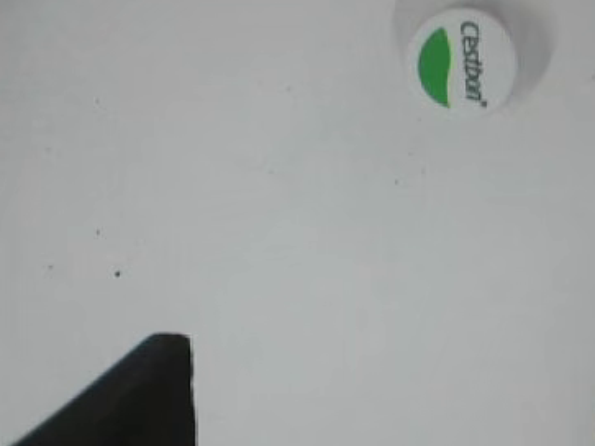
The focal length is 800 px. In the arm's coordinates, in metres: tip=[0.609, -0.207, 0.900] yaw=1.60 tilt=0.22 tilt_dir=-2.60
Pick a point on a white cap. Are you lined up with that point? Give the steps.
White cap: pixel (461, 54)
Going straight down, the gripper lands at: (439, 219)
Gap right in the picture ≈ 0.006 m
Gap up in the picture ≈ 0.047 m
Picture right, in the arm's axes = (cos(yaw), sin(yaw)) = (cos(1.60), sin(1.60)) = (-0.029, 1.000)
Picture up, in the arm's axes = (-sin(yaw), cos(yaw)) = (-1.000, -0.029)
Move = gap right × picture right + gap up × picture up = 0.006 × (-0.029, 1.000) + 0.047 × (-1.000, -0.029) = (-0.047, 0.005) m
Goal = tip + move = (0.609, -0.207) + (-0.047, 0.005) = (0.562, -0.202) m
Length of the move = √((-0.047)² + 0.005²) = 0.047 m
Lined up (within 0.02 m)? 0.047 ≥ 0.02, so no
